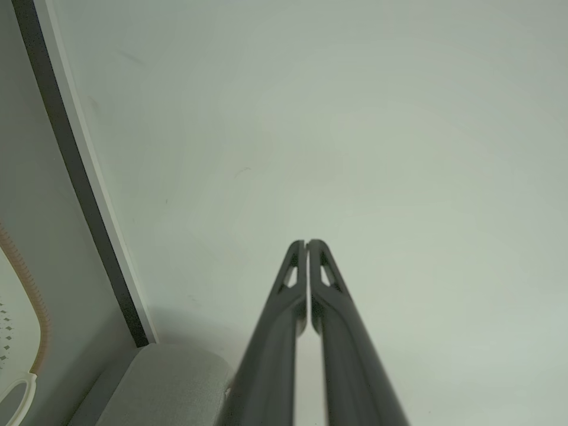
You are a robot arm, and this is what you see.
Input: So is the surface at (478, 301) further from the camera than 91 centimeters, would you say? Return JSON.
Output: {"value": false}
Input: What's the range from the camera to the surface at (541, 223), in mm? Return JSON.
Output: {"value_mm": 598}
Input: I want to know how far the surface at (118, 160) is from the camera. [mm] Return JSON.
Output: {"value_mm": 615}
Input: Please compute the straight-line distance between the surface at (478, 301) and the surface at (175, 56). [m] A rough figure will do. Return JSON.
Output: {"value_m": 0.87}
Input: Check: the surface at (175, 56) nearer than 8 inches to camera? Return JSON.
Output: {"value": false}
